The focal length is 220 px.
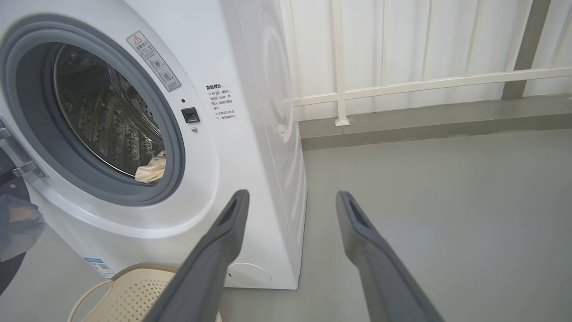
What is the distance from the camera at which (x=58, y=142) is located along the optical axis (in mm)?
425

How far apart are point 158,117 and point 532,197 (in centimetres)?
98.5

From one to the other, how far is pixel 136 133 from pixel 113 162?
10.1 cm

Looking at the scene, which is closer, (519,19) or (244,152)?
(244,152)

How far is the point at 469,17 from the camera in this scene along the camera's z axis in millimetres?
823

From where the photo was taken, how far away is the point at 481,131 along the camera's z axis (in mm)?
932

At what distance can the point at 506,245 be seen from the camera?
0.517 m

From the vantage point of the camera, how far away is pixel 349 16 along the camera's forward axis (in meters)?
0.874

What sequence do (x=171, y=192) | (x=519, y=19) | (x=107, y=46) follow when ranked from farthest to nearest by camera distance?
(x=519, y=19) > (x=171, y=192) > (x=107, y=46)

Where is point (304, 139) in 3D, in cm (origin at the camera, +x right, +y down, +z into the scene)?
(8.6, -9.9, 105.4)

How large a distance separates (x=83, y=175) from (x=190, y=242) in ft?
0.869

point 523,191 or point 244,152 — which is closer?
point 244,152

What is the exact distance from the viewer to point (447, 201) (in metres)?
0.671

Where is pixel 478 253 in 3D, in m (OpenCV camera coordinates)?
(0.468, 0.229, 0.516)

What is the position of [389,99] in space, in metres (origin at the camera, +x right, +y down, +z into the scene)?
(0.506, -0.298, 1.074)

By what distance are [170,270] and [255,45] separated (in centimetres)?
49.2

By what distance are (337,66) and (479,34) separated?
581 mm

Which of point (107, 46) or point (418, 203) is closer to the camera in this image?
point (107, 46)

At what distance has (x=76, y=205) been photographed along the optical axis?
468mm

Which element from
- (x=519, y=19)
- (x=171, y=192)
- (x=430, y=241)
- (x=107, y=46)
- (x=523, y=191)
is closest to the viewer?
(x=107, y=46)

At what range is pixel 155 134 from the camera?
23.36 inches

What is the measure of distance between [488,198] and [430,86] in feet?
1.795

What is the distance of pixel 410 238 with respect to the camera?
1.941ft
